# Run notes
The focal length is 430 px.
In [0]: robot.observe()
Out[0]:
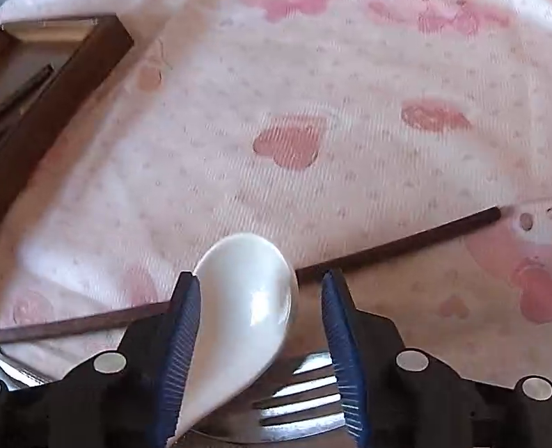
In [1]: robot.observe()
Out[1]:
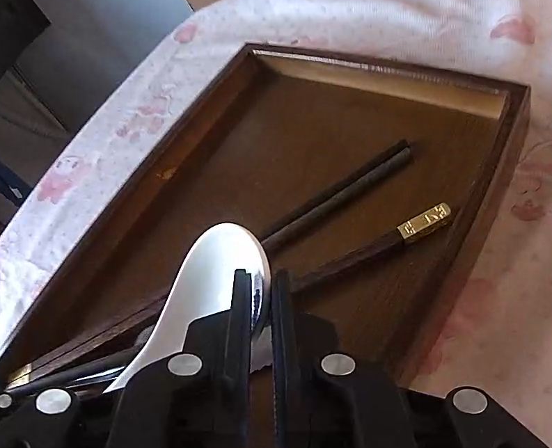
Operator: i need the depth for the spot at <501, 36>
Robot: 20.8 centimetres
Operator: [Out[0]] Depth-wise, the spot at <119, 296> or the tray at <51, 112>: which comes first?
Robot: the spot at <119, 296>
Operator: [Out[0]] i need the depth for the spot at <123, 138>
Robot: 21.2 centimetres
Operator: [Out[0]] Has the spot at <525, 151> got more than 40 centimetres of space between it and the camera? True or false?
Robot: false
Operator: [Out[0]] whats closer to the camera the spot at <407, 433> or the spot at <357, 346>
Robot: the spot at <407, 433>
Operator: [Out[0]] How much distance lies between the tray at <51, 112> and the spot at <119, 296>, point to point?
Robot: 12.8 centimetres
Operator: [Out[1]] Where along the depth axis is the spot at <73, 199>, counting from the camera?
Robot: 29.3 centimetres
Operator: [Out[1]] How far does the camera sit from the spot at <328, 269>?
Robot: 17.3 centimetres
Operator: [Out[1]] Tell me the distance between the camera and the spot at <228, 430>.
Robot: 7.2 centimetres
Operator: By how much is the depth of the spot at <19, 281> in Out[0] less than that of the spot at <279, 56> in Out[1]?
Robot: 5.2 centimetres
